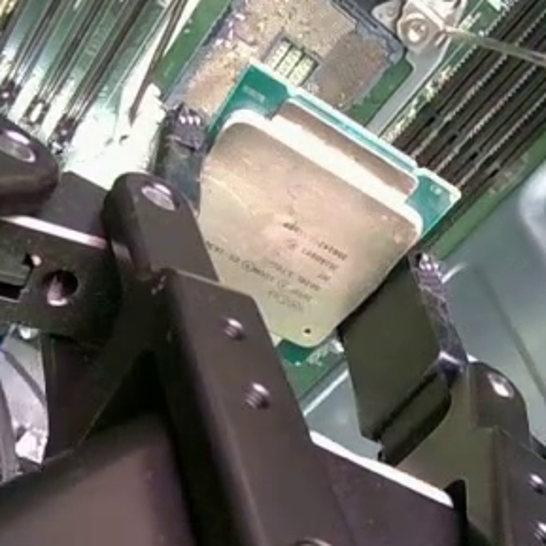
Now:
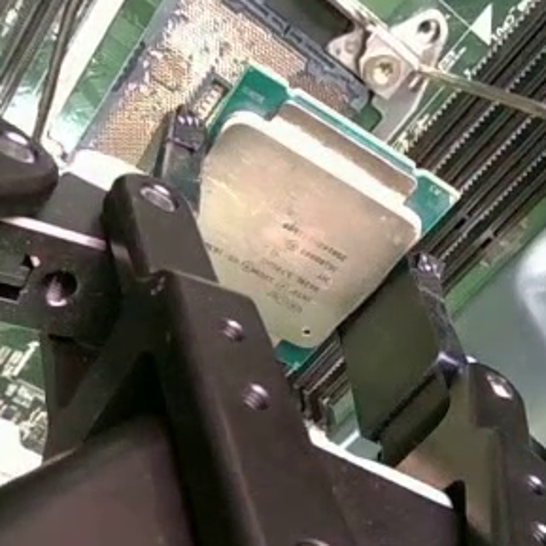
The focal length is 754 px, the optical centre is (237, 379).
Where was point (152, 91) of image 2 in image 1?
[234, 46]
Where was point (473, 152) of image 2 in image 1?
[484, 98]
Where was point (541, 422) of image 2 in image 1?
[534, 308]
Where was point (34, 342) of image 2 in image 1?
hidden
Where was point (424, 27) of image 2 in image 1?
out of view
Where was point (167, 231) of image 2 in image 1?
on the gripper
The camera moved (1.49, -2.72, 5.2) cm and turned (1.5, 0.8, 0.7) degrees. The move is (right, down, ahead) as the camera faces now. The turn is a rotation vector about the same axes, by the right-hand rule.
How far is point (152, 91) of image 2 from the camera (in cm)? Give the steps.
Same point in image 1: (234, 46)
Lens distortion: small
With the camera's turn undone = (234, 46) rotated by (-1.5, -0.8, -0.7) degrees = (220, 69)
Shift in x = 220 - 152 = 68 px
Pixels from centre = 220 - 237 = -17 px
Depth = (focal length × move right - pixels from centre × move ahead) / shift = (754 × 1.49 - (-17) × 5.2) / 68 = (1123.46 - (-88.4)) / 68 = 1211.86 / 68 = 17.8 cm
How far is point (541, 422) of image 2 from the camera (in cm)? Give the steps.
Same point in image 1: (534, 308)
Lens distortion: small
With the camera's turn undone = (534, 308) rotated by (-1.5, -0.8, -0.7) degrees = (521, 325)
Shift in y = 325 - 422 = -97 px
Pixels from centre = 325 - 379 = -54 px
Depth = (focal length × move down - pixels from centre × move ahead) / shift = (754 × (-2.72) - (-54) × 5.2) / (-97) = (-2050.88 - (-280.8)) / (-97) = -1770.08 / (-97) = 18.2 cm
